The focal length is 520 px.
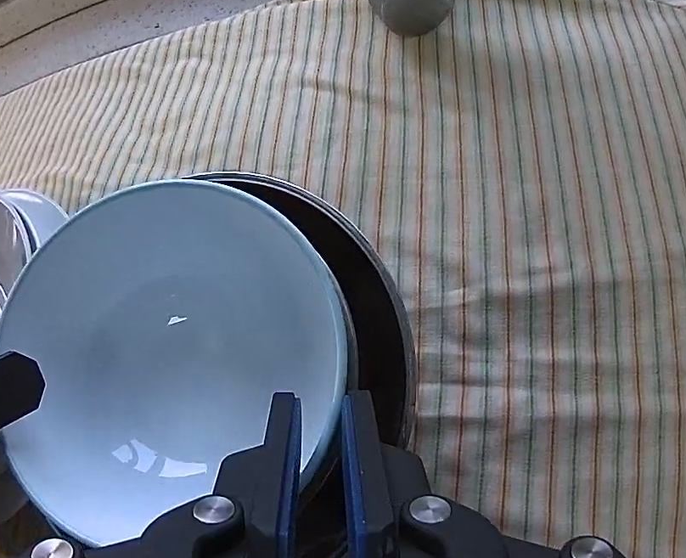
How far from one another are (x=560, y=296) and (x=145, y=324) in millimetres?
161

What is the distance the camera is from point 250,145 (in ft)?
0.88

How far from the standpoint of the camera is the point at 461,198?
0.23 metres

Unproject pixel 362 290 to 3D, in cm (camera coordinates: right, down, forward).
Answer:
(0.6, 0.3, 14.9)

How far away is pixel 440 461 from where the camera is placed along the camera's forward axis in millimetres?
195

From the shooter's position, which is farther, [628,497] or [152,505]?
[628,497]

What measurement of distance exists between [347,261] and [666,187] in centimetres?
16.7

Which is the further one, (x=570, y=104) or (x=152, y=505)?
(x=570, y=104)

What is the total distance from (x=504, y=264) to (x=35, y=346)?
0.603 ft

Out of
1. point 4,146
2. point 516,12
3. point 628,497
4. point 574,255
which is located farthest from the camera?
point 4,146

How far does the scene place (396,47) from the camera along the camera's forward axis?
0.894 feet

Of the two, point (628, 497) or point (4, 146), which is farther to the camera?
point (4, 146)

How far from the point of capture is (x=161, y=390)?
0.508 feet

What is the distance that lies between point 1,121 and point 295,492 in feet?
1.36

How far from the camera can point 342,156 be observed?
0.832 ft

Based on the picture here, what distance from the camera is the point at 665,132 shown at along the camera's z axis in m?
0.22

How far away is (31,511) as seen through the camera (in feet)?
0.72

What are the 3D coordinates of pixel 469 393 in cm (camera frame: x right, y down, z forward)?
(5.0, 4.6, 20.2)

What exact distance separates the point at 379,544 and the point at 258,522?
0.063 feet

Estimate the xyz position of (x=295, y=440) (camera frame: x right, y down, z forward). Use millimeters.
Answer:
(-9, 32, 102)

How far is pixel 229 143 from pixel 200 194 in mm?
135

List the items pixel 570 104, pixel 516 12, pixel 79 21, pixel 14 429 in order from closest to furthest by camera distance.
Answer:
pixel 14 429 < pixel 570 104 < pixel 516 12 < pixel 79 21

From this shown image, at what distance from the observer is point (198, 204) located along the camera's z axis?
14.9 cm
